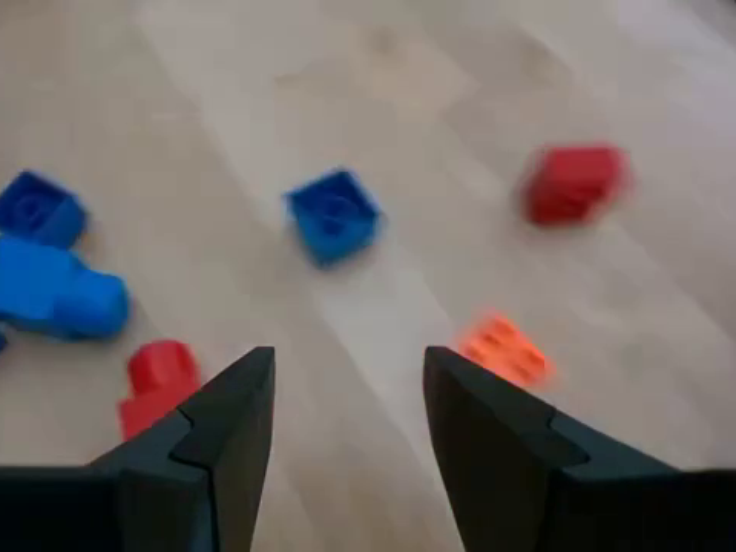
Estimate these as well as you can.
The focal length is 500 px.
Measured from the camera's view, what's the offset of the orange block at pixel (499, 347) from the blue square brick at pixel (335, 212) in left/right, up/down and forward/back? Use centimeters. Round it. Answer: right: 6, down: 6, back: 3
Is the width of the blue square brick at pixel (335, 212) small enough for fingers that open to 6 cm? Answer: yes
